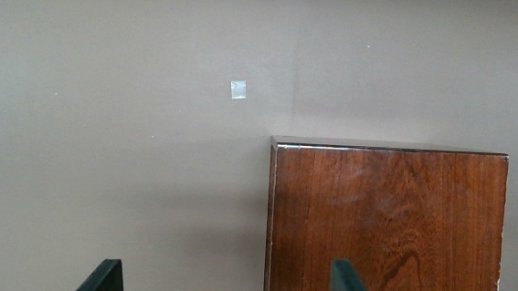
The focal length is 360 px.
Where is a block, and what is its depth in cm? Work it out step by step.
Pixel: (411, 213)
Edges: (267, 243), (499, 255)
Size in the image = √((499 - 267)² + (255 - 243)²) = 232 px
Real size ≈ 25.9 cm
Distance from the camera = focal length · real size / size in the image = 360 · 25.9 / 232 = 40.2 cm
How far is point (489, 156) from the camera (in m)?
0.39
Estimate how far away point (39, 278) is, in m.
0.62
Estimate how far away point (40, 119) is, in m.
0.61
